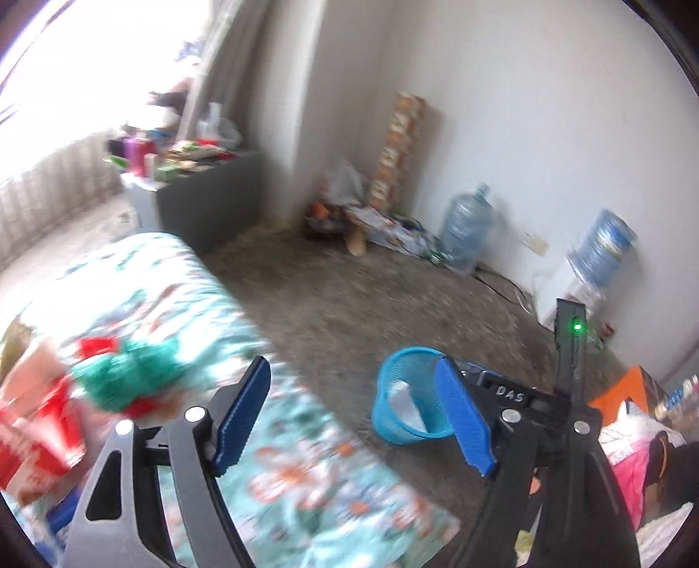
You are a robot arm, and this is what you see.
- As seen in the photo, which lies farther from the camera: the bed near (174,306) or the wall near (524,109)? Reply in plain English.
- Of the bed near (174,306) and the wall near (524,109), the more remote from the camera is the wall.
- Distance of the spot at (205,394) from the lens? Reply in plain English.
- The range from the camera to the spot at (205,394) is 22.7cm.
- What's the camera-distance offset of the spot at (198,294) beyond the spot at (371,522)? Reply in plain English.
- The front-to-back separation from the spot at (371,522) back to the spot at (198,294) is 13.0cm.
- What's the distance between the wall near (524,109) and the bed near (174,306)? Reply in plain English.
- The 3D distance between the wall near (524,109) and the bed near (174,306) comes to 162.8cm.
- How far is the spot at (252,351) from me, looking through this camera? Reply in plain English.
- The camera sees the spot at (252,351) at a depth of 28.7cm.
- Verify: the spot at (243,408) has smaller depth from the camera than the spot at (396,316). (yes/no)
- yes
